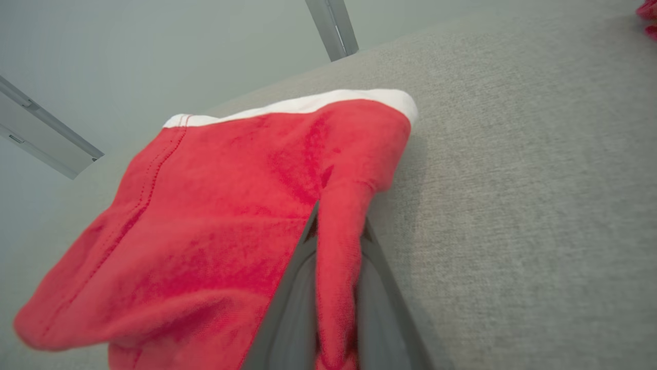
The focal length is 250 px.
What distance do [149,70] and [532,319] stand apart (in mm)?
817

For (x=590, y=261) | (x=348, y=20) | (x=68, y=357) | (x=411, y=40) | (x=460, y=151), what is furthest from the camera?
(x=348, y=20)

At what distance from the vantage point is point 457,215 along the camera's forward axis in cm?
11.2

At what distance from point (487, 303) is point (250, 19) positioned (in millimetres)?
611

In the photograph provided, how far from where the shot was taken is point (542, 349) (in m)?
0.08

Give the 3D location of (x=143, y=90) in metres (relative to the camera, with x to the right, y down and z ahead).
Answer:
(-0.496, -0.249, 0.669)

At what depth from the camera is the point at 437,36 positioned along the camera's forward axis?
0.22 meters

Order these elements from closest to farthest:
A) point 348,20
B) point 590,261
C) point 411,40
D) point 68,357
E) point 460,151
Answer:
point 590,261 < point 460,151 < point 68,357 < point 411,40 < point 348,20

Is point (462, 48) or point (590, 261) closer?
point (590, 261)

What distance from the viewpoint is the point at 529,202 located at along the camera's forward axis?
0.10m

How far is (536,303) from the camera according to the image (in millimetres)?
85

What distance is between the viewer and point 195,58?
0.59 metres

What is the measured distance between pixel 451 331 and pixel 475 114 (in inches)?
4.44

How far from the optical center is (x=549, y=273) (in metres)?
0.09

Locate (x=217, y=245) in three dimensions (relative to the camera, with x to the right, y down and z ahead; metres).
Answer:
(-0.051, 0.029, 0.118)

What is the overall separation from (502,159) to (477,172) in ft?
0.04

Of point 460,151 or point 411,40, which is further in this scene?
point 411,40

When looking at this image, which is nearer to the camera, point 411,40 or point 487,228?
point 487,228

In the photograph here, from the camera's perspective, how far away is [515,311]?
86mm

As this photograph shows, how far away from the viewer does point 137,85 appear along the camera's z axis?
2.162 feet

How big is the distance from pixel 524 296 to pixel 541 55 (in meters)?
0.15

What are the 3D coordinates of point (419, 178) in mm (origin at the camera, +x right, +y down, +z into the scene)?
(47, -2, 131)
